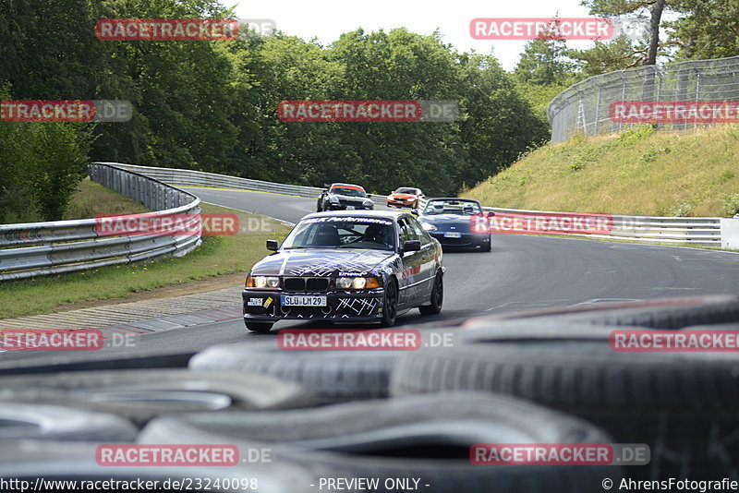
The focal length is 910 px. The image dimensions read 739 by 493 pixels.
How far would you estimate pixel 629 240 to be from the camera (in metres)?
35.5

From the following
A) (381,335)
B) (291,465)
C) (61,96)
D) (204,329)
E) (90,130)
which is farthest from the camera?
(61,96)

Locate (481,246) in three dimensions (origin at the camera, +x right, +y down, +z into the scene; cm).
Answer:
(322, 1, 2603)

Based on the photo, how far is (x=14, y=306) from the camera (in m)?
13.2

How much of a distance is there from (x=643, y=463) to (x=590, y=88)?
53557 millimetres

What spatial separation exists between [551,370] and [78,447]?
1312 mm

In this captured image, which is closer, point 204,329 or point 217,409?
point 217,409

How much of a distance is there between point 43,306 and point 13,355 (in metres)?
4.13

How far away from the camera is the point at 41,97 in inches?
2124

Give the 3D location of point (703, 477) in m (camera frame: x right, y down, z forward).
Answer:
(0.96, 0.67, 2.61)

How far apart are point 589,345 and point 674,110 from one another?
167 feet

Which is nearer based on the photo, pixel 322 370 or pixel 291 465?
pixel 291 465

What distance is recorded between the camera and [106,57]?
197ft

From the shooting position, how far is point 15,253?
15.2 m

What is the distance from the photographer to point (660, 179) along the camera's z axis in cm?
4744

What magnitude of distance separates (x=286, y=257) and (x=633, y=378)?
9.25 m

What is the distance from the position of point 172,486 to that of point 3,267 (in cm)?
1396

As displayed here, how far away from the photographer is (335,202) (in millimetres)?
42500

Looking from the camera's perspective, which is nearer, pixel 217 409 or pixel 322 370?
pixel 217 409

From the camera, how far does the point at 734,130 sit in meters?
47.5

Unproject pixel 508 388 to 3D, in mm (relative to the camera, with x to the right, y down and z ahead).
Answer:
(404, 412, 2635)

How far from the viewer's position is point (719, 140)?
158 feet

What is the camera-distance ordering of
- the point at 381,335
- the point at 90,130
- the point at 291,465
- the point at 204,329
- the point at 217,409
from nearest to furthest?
the point at 291,465
the point at 217,409
the point at 381,335
the point at 204,329
the point at 90,130
